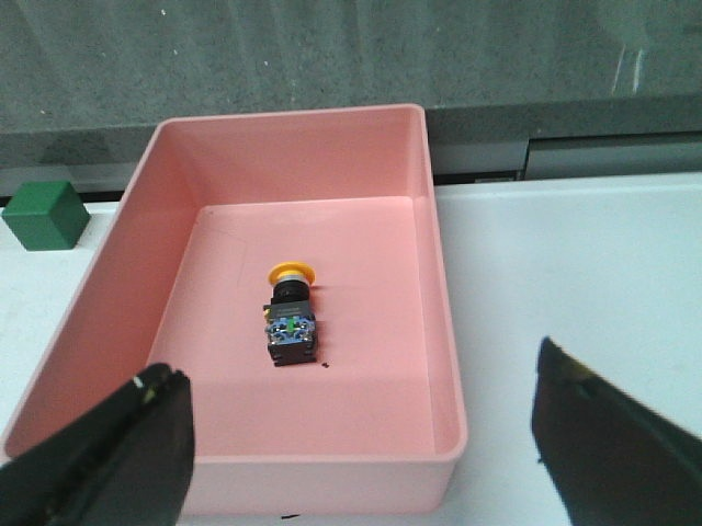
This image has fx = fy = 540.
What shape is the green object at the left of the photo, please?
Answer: The green object is shaped like a cube.
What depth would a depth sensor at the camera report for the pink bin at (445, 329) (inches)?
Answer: 11.8 inches
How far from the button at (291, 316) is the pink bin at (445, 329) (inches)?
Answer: 5.6 inches
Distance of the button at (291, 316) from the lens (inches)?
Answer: 16.0 inches
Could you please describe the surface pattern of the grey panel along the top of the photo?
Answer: The grey panel has a fine speckled pattern with a few small pale marks.
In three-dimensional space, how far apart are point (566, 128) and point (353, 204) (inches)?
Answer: 8.2 inches
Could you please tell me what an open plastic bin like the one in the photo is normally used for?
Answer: It is normally used for holding, sorting or storing items.
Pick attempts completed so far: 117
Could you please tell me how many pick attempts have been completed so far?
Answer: So far, 117 pick attempts have been completed.
